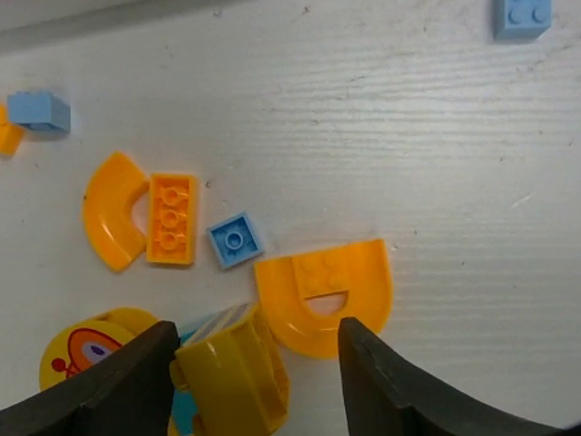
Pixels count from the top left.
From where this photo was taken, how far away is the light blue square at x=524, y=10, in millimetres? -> 171
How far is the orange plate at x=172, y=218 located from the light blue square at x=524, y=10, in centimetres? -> 14.4
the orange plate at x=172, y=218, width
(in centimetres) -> 1.7
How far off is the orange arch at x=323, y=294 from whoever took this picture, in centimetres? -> 18.0
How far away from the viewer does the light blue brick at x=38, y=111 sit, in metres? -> 0.174
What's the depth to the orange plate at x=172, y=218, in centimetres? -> 18.3
